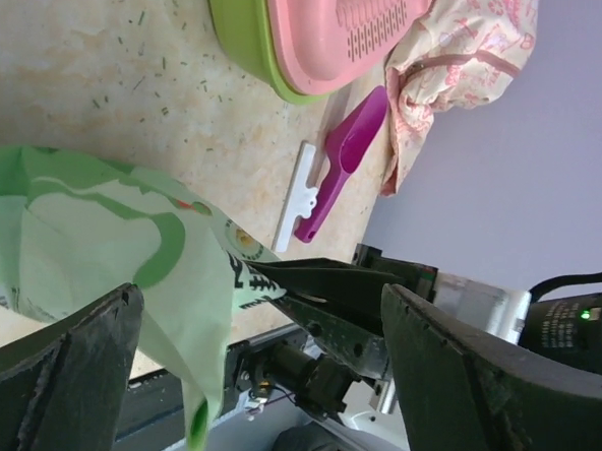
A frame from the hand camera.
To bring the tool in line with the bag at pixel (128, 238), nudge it left.
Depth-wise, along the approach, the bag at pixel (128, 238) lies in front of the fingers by 4 cm.
